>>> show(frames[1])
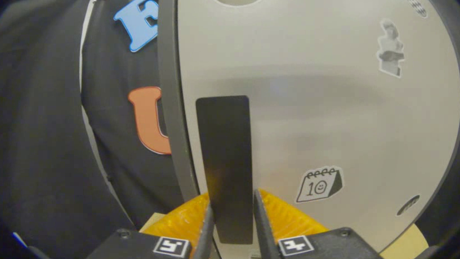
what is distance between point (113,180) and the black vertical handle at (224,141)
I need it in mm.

~1016 mm

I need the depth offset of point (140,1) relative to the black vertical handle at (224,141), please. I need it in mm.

Just about 505 mm.

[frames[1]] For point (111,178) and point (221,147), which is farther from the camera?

Point (111,178) is further away.

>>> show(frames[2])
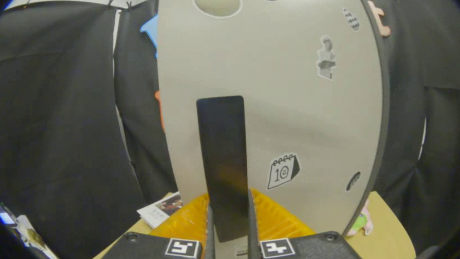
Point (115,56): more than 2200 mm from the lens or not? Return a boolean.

False

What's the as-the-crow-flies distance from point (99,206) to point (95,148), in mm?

Close to 419 mm.

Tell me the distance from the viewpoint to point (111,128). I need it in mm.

About 878 mm.

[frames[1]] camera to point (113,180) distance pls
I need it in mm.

About 813 mm from the camera.

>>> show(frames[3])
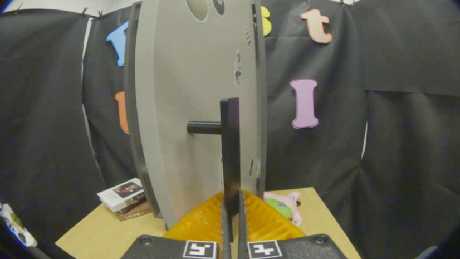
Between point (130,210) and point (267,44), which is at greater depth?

Point (267,44) is further away.

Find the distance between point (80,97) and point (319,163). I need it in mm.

~1570 mm

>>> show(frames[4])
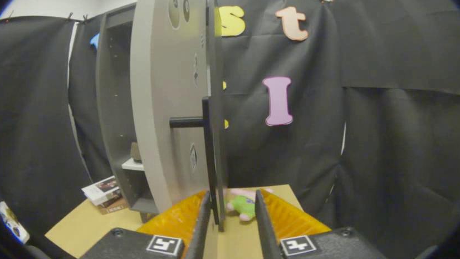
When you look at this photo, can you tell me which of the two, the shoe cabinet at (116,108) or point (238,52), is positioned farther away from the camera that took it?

The more distant is point (238,52).

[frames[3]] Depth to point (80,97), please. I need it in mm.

Somewhere near 797 mm.

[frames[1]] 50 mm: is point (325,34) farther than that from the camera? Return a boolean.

True

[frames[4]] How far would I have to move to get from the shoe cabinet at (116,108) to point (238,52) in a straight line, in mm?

I get 734 mm.

